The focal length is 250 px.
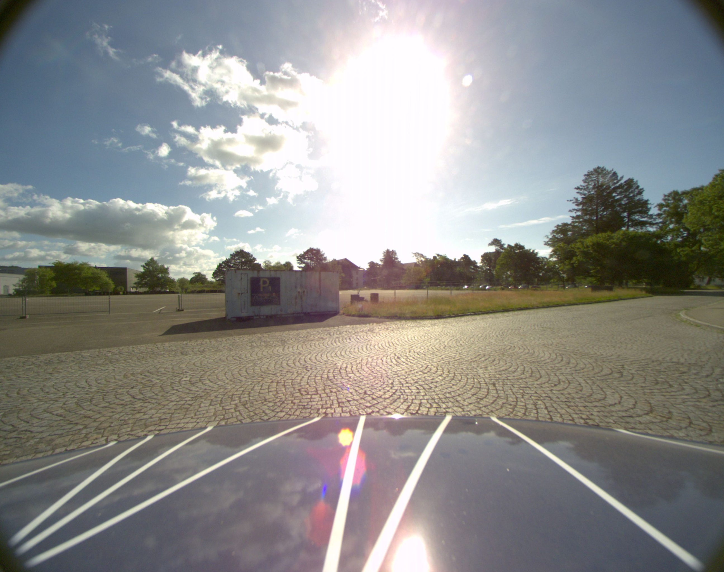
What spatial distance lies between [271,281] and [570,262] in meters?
57.1

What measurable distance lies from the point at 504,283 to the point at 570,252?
1671cm

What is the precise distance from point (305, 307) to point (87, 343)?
8.40 meters

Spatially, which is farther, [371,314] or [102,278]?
[102,278]

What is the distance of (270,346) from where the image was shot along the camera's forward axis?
770 centimetres

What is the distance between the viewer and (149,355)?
703 cm

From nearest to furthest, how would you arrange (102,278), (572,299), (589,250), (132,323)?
(132,323), (572,299), (589,250), (102,278)

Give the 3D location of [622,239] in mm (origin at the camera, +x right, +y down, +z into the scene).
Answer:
(44576, -8421, 43705)

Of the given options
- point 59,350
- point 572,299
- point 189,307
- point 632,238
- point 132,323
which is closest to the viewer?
point 59,350

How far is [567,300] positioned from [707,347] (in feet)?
62.0

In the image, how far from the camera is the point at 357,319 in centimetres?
1378

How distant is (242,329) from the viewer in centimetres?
1075

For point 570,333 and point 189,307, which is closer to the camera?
point 570,333

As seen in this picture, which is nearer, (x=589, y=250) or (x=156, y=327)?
(x=156, y=327)

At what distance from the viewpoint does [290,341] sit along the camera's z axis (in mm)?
8440

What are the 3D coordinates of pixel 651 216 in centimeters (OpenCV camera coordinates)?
(6502, -1624, 5741)

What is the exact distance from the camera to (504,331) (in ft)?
31.4

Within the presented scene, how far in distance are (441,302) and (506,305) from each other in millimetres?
4502

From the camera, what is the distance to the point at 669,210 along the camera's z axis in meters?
65.4

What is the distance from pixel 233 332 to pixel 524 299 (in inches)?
865

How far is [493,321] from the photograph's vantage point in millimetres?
12820

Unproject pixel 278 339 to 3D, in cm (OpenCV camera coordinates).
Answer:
(-297, 177, 885)

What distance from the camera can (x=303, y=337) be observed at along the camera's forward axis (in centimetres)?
914
